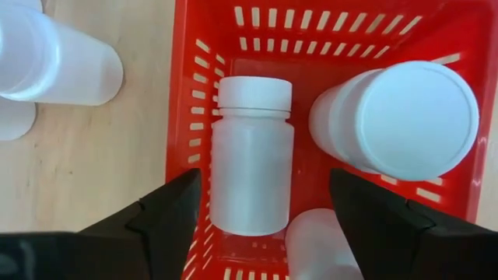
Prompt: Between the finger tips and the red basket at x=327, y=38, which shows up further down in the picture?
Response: The finger tips.

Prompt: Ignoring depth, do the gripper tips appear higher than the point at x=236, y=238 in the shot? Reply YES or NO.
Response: YES.

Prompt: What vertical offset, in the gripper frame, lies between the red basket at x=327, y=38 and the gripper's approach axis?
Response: Up: 2.3 inches.

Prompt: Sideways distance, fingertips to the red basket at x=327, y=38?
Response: Right: 1.1 inches.

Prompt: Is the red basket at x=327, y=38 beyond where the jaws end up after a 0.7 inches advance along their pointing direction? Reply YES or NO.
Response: YES.

